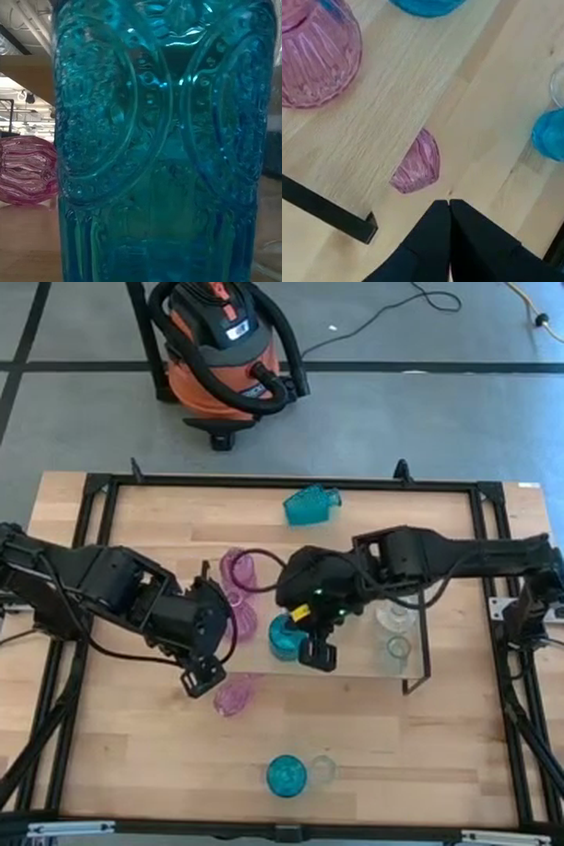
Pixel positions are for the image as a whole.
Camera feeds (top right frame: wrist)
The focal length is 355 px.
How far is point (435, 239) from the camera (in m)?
0.08
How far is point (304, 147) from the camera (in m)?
0.22
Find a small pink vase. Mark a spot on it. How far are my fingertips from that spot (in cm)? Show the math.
Where the fingertips would meet: pixel (445, 214), depth ≈ 11.0 cm
Small pink vase: pixel (418, 162), depth ≈ 33.0 cm
Forward = object depth − fingertip depth = 33.0 − 11.0 = 22.0 cm
Right of the fingertips ≈ -0.5 cm
Down from the fingertips ≈ -1.0 cm
Total distance = √(forward² + right² + down²) = √(22.0² + (-0.5)² + (-1.0)²) = 22.0 cm
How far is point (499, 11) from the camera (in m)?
0.39
